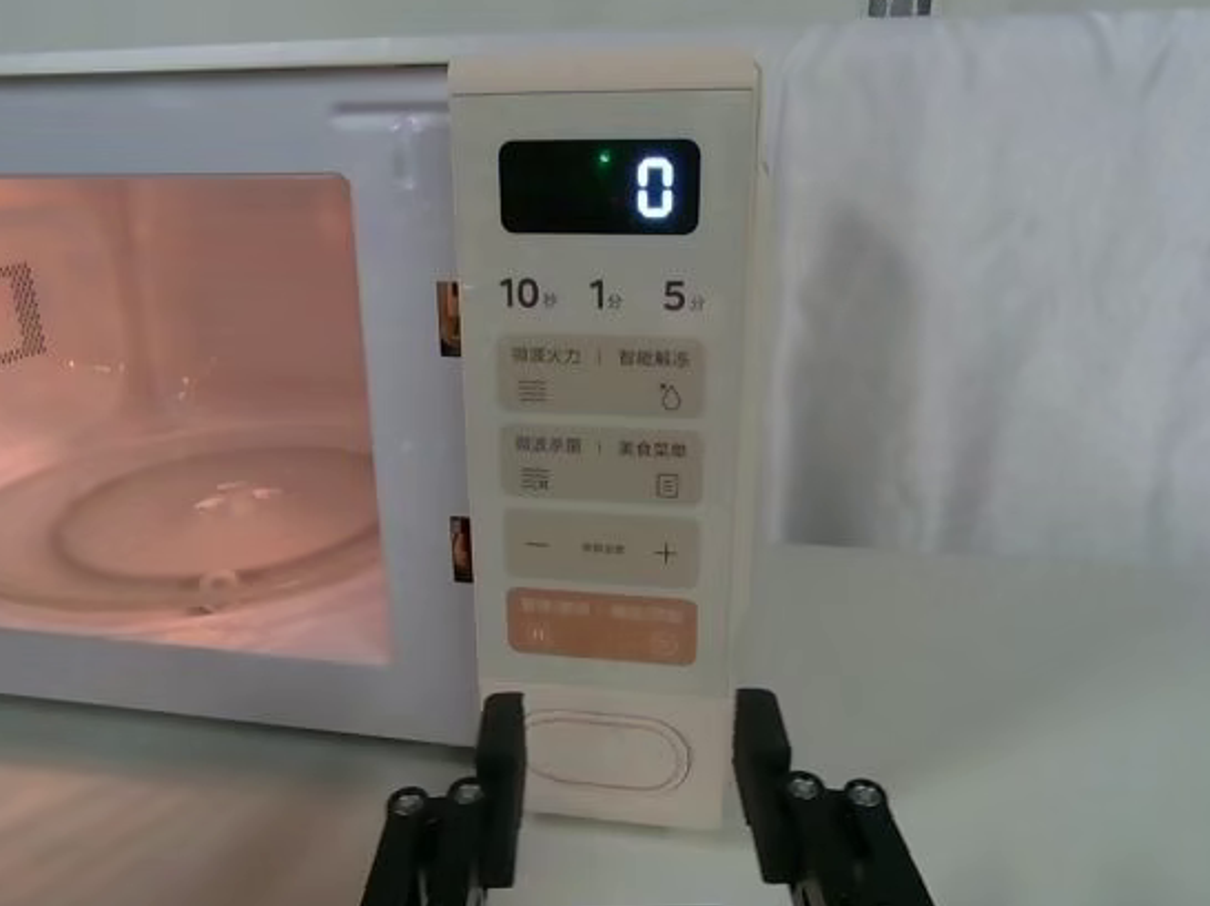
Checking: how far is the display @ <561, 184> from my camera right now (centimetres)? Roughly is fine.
23 cm
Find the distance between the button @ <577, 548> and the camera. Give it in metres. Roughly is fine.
0.26 m
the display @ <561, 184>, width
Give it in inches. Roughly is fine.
1 in
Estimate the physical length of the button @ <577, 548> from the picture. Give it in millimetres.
57 mm
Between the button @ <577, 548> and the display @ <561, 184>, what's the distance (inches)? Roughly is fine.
4 in
